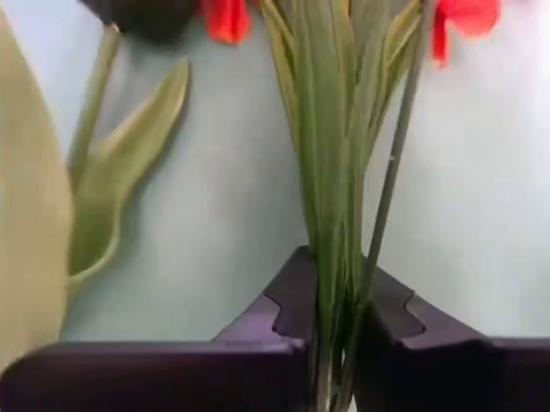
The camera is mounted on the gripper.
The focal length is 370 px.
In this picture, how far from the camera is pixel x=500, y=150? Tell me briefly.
Looks like 12.2 centimeters.
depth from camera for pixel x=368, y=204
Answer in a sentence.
It's about 11.9 centimeters away.
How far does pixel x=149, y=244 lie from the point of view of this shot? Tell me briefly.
Somewhere near 11.7 centimeters.
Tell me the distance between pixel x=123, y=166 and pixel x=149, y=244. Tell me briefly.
Estimated: 2.5 centimeters.
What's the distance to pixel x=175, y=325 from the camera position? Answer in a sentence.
I'd estimate 11.4 centimeters.
